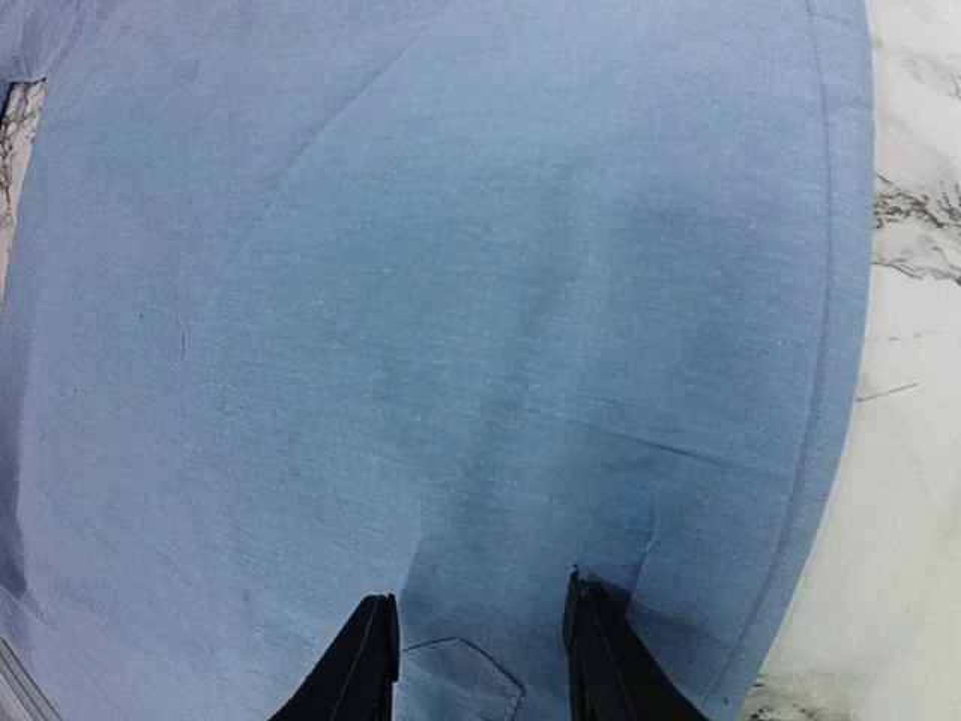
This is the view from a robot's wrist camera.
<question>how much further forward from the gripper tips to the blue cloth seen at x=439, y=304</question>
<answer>1.6 inches</answer>
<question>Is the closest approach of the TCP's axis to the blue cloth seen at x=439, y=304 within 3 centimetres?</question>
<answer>no</answer>
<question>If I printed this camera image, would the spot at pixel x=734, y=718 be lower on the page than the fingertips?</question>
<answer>yes</answer>
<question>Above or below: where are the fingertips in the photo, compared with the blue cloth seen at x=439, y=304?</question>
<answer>below</answer>
